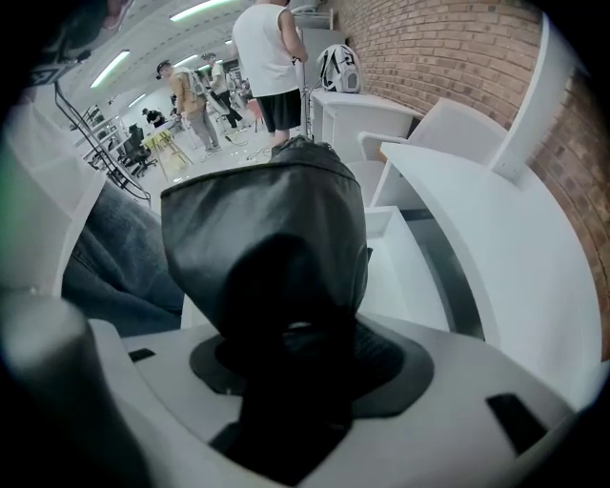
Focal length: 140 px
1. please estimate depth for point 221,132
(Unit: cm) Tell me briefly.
Along the camera's viewing axis, point 221,132 is 225.8 centimeters out.
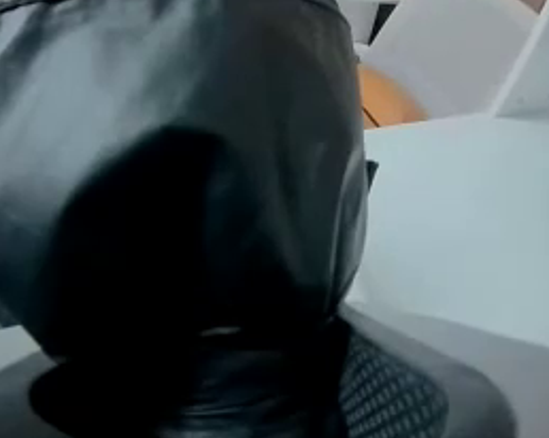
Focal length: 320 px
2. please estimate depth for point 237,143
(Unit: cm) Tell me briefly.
Along the camera's viewing axis, point 237,143 is 6.3 centimeters out.
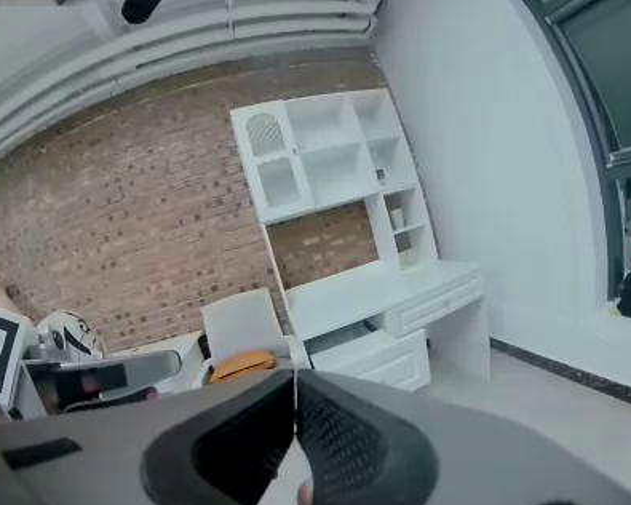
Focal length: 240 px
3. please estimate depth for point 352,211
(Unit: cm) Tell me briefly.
Along the camera's viewing axis, point 352,211 is 163.1 centimeters out.
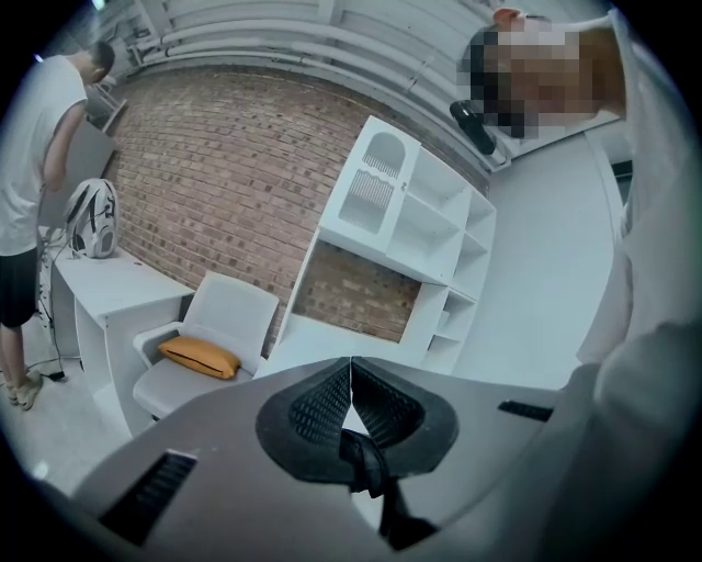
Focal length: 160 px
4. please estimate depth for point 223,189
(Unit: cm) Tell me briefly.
Along the camera's viewing axis, point 223,189 is 74.3 centimeters out.
